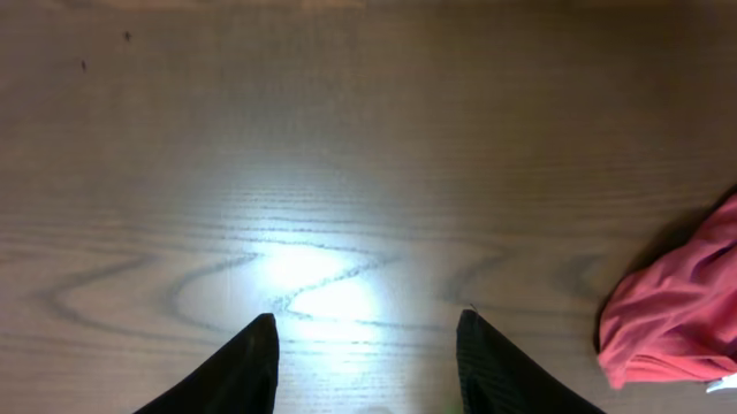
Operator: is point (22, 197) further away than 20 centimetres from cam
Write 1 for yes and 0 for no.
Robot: 1
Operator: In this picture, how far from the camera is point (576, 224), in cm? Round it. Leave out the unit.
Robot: 29
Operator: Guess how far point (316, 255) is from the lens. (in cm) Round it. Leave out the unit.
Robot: 30
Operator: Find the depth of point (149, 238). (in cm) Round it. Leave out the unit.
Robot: 29
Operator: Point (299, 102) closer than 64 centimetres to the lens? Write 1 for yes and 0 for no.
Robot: 1
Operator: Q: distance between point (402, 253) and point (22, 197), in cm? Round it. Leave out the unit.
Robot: 29
